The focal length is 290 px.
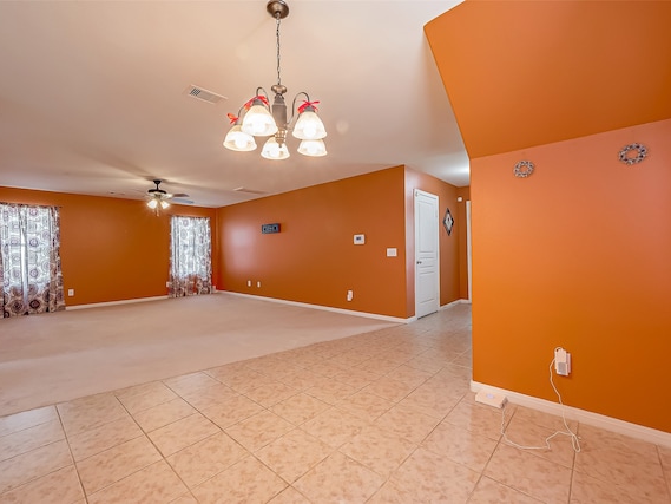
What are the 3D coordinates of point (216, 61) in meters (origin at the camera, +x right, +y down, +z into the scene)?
(-0.84, -1.34, 2.04)

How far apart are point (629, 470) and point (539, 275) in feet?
3.76

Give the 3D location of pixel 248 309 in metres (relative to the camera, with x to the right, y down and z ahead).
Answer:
(-1.80, 1.20, 6.00)

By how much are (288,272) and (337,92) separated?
4571mm

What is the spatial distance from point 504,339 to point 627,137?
1563mm

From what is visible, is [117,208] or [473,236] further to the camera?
[117,208]

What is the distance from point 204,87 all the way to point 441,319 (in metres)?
4.52

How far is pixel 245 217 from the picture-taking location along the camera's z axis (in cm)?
764

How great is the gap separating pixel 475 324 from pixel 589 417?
870 mm

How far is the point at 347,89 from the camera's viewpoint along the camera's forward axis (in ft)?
7.84

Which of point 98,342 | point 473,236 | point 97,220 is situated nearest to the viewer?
point 473,236

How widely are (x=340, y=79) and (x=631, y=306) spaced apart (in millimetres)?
2499

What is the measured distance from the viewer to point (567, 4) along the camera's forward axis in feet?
4.74

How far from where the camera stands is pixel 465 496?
139cm

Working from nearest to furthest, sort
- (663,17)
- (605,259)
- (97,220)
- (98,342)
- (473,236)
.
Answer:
(663,17), (605,259), (473,236), (98,342), (97,220)

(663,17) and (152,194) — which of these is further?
(152,194)

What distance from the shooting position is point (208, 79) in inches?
88.3

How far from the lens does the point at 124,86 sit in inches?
91.4

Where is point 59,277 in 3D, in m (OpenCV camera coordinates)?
(-5.72, 0.54, 5.98)

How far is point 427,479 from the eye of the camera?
1.49 metres

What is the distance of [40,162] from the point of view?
13.5ft

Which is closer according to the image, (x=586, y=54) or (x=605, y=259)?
(x=586, y=54)

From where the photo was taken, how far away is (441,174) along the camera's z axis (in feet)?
17.4
